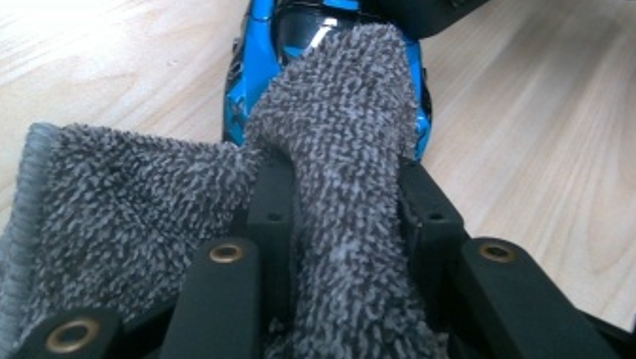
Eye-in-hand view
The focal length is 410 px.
(1) What distance separates the folded grey terry cloth at (343, 114) from the camera?
Solution: 90mm
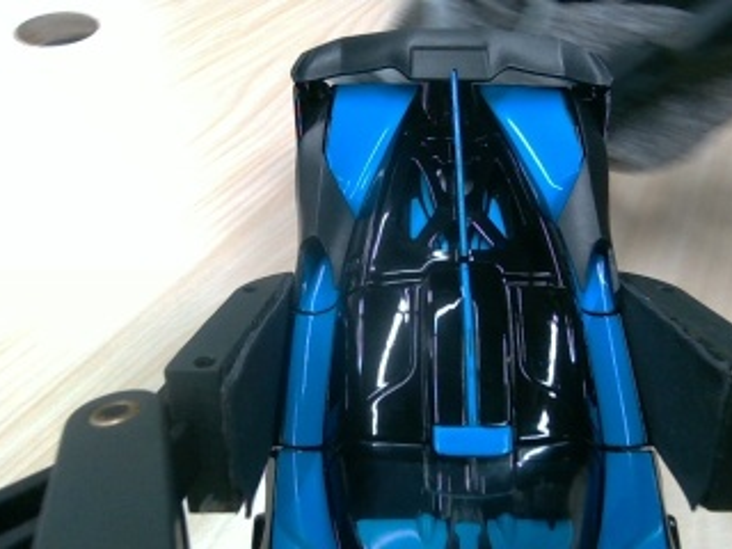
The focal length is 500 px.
(2) What distance separates the car at (458, 300) from the camera?
Solution: 87mm
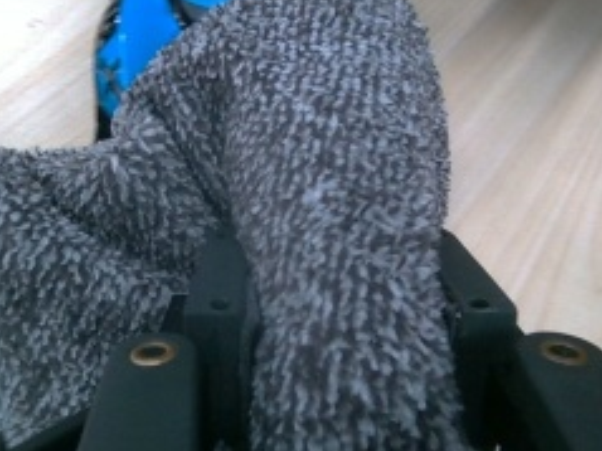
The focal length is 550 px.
(3) What distance separates the grey terry cloth at (308, 157) from the camera?
Solution: 82mm
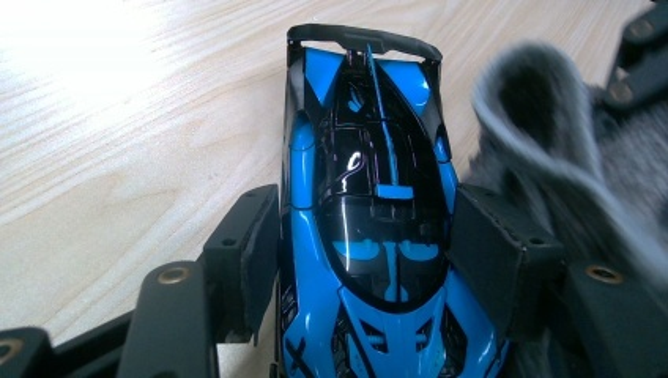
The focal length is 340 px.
(4) What distance separates the glossy blue-and-black toy racing car at (371, 205) from the camera?
Solution: 91mm
